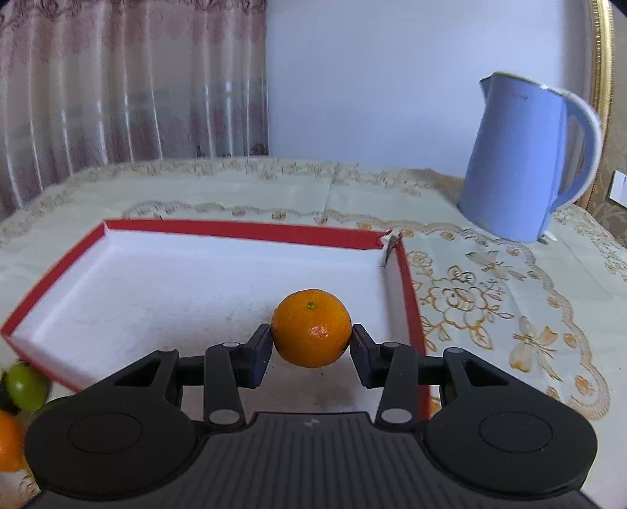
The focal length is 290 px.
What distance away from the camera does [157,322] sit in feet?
0.655

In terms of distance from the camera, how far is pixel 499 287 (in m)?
0.249

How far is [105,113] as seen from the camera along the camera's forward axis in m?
0.637

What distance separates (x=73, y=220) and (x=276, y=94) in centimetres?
99.6

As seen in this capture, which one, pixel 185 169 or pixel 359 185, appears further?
pixel 185 169

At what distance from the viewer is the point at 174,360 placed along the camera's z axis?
3.12 inches

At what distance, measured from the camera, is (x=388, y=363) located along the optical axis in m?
0.093

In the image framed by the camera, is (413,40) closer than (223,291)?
No

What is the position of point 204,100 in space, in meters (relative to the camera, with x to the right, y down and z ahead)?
(-0.406, -0.611, 0.947)

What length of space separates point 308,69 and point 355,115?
0.881 ft

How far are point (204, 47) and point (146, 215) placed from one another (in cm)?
88.9

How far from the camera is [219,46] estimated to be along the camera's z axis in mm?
863

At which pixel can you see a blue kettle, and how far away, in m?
(525, 165), 0.289 m

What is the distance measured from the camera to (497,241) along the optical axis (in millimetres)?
327

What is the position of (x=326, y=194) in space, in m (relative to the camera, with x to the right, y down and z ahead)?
(0.022, -0.096, 0.414)

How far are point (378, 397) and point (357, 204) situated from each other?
0.907ft

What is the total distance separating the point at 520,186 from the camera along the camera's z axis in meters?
0.304

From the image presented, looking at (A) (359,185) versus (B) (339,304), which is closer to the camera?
(B) (339,304)
